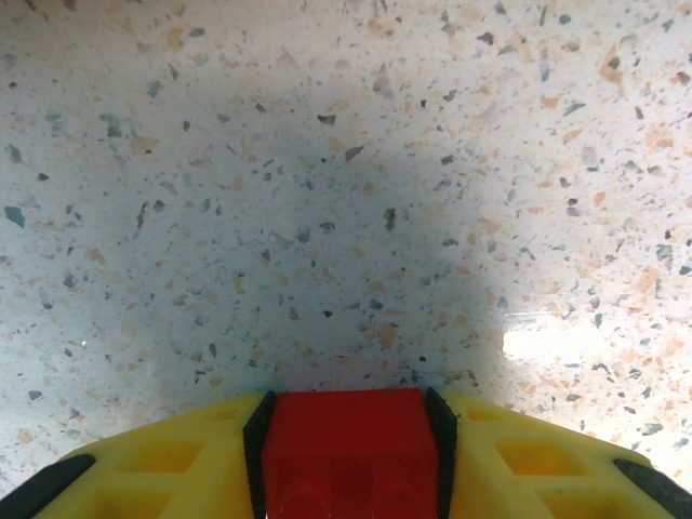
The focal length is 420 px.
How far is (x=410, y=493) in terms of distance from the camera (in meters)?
0.072

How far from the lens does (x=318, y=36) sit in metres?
0.073

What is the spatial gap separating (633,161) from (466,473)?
64 mm

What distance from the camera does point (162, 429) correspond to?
71 millimetres

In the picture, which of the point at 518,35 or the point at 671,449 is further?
the point at 671,449

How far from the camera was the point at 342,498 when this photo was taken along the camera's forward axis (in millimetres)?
75

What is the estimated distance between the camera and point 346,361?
0.090m

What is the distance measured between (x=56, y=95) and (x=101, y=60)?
11 mm

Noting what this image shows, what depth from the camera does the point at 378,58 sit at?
0.074 m

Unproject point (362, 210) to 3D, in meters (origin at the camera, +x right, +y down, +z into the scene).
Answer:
(0.003, -0.009, 0.081)

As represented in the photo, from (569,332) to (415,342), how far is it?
3.2cm

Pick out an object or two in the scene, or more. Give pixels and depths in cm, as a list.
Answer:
- red lego (346,449): 7.4 cm

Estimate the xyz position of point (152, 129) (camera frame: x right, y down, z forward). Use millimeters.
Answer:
(-35, -24, 77)

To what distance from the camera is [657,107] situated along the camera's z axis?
7.6cm

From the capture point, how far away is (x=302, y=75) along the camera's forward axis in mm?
74

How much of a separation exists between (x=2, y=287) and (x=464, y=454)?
95mm
